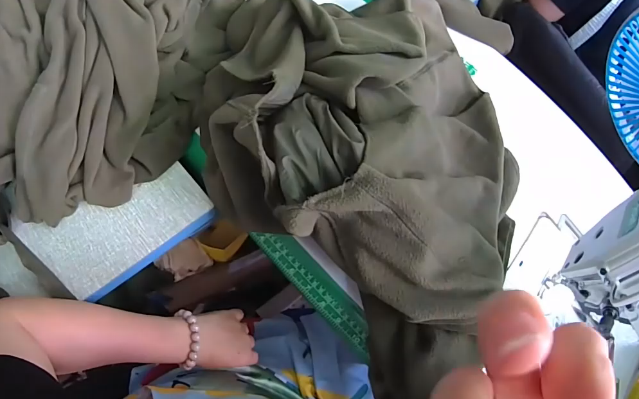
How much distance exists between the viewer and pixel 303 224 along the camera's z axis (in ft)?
1.009

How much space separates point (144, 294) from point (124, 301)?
4.5 cm

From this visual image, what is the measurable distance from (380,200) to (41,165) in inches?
12.39

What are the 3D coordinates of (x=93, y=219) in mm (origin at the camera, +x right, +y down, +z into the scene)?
(-243, 28, 384)

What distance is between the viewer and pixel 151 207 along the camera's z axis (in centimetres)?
40.4

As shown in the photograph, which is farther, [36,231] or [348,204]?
[36,231]

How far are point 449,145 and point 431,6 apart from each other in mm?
290

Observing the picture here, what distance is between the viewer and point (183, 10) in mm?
405

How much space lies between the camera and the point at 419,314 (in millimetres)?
315

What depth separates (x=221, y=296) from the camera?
1.099 meters

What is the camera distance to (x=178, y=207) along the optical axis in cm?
41.0

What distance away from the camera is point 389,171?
0.344m

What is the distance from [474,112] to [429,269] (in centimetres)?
24.3

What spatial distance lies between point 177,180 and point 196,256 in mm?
412

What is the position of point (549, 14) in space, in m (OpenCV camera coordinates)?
(0.537, -0.371, 0.707)

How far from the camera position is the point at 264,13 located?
16.82 inches

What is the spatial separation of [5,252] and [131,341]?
7.32 inches

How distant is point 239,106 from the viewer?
31.7 centimetres

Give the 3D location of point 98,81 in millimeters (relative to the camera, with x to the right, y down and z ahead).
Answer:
(-220, -117, 342)
